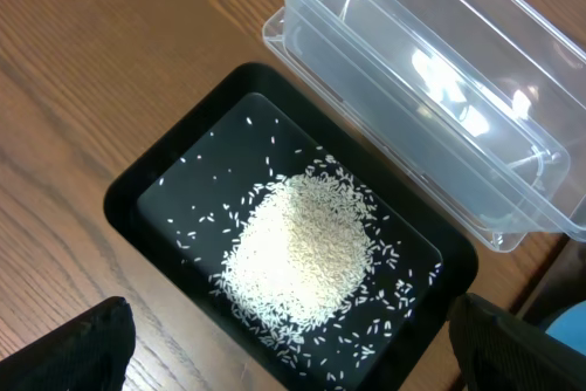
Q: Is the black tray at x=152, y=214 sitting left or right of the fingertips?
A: Left
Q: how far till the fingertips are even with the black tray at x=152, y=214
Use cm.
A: Approximately 21.4cm
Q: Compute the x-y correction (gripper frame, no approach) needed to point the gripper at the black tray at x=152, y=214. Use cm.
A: 12.0cm left / 10.0cm down
